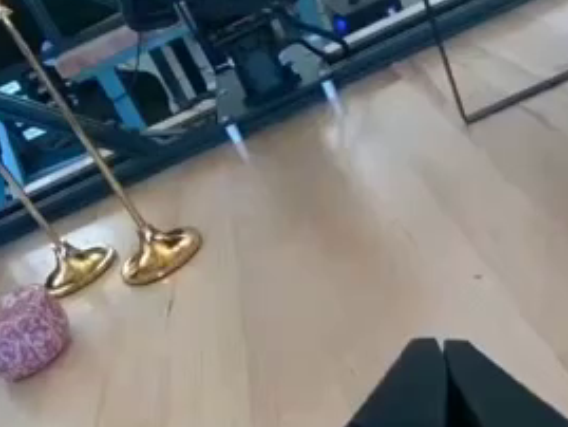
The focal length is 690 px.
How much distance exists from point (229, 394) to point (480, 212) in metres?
0.18

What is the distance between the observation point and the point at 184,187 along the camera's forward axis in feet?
2.20

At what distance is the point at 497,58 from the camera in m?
0.61

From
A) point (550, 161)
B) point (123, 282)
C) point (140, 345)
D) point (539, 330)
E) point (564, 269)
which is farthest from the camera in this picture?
point (123, 282)

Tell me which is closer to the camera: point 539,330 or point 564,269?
point 539,330

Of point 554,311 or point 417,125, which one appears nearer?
point 554,311

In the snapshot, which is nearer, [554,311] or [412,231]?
[554,311]

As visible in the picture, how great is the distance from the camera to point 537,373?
0.919 ft

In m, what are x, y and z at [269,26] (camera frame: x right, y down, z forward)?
(-0.012, -0.186, 0.709)

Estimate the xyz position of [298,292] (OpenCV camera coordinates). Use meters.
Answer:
(0.010, 0.049, 0.421)

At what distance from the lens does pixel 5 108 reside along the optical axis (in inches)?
27.81

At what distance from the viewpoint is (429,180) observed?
471mm

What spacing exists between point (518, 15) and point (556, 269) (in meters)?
0.42

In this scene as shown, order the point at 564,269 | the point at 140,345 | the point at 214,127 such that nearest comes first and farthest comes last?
the point at 564,269, the point at 140,345, the point at 214,127

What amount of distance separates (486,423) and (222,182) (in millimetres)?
572

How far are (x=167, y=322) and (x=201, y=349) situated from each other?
0.06 m

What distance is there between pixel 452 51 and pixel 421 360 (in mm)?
621

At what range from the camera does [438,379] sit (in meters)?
0.09

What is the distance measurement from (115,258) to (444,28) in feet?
1.33

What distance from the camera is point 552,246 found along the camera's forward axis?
349 millimetres

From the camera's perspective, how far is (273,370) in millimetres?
366

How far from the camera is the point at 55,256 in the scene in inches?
24.01

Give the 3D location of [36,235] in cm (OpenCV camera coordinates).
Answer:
(-24.6, 2.4, 73.7)
